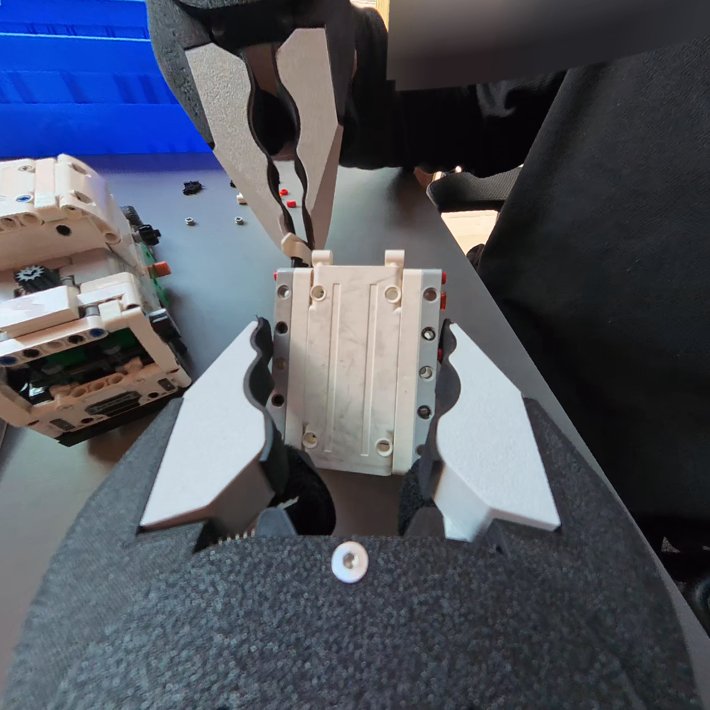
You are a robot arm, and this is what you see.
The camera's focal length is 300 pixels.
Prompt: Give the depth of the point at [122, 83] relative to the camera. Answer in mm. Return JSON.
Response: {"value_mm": 311}

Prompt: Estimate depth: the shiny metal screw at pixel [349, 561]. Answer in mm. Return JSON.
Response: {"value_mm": 52}

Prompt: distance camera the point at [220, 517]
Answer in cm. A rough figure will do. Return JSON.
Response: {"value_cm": 6}

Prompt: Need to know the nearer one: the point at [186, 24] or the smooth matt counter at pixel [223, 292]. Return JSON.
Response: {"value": "point at [186, 24]"}

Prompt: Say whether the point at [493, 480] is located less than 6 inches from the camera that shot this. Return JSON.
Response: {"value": true}

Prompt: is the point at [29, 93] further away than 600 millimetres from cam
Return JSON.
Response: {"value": false}

